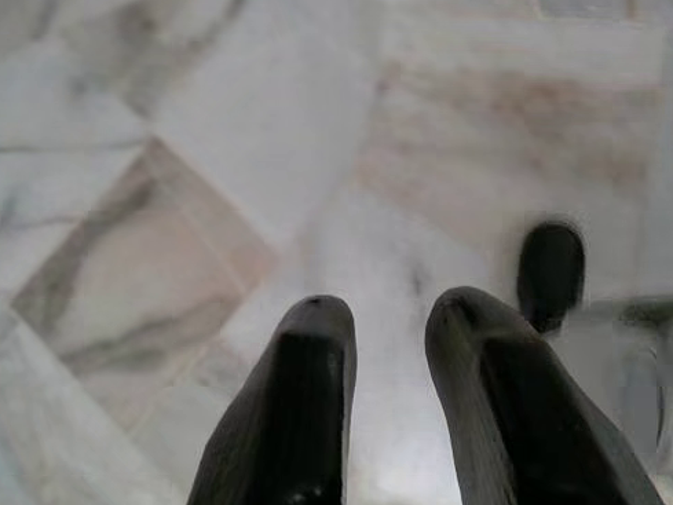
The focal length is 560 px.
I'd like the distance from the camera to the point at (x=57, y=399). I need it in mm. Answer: 814mm
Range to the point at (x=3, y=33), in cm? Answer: 90.5cm
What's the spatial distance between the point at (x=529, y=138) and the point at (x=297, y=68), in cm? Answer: 30.7cm
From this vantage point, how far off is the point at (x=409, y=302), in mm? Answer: 690mm
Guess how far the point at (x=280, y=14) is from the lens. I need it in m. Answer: 0.753m
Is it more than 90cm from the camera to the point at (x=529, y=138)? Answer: No
